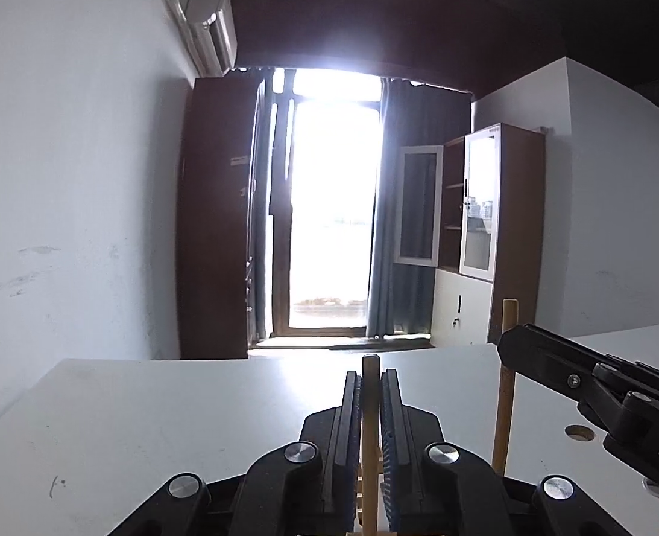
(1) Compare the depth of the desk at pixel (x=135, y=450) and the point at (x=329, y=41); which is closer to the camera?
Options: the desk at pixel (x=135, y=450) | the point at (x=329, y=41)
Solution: the desk at pixel (x=135, y=450)
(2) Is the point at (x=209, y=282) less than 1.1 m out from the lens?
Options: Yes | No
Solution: No
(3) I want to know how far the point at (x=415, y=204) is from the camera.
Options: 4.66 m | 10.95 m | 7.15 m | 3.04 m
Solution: 3.04 m
